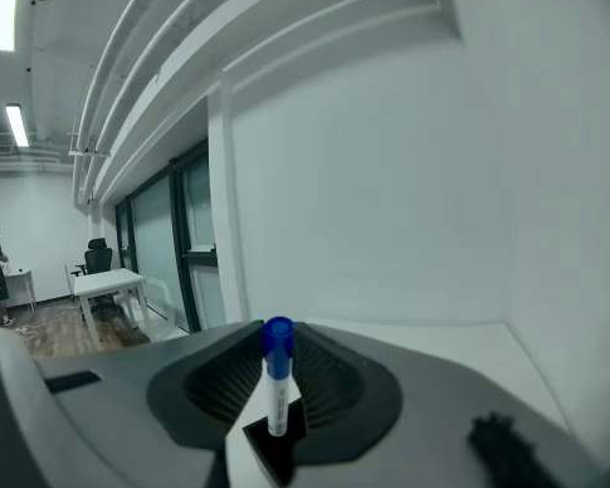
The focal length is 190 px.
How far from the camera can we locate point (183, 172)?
1305 mm

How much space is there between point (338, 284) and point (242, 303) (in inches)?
16.72

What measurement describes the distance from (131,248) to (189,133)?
7.018ft

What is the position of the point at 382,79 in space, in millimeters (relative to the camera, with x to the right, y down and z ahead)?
(240, -461, 419)

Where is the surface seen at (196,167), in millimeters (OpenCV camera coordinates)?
(-825, -581, 1237)

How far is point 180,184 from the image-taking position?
4.279ft

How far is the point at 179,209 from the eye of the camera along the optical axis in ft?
4.291

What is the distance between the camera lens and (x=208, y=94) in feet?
2.190

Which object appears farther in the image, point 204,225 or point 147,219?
point 147,219

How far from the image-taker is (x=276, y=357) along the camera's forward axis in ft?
0.349

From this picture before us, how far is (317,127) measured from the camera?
532 mm

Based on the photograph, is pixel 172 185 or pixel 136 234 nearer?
pixel 172 185

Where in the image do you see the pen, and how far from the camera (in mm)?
[278, 394], 116 mm

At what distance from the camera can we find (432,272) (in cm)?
46.2

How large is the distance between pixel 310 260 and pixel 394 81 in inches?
23.64

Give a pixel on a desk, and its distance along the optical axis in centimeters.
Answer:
(108, 284), 100.2 centimeters

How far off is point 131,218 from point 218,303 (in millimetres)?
2045

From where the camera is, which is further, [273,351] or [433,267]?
[433,267]

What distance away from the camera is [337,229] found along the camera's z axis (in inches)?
22.09
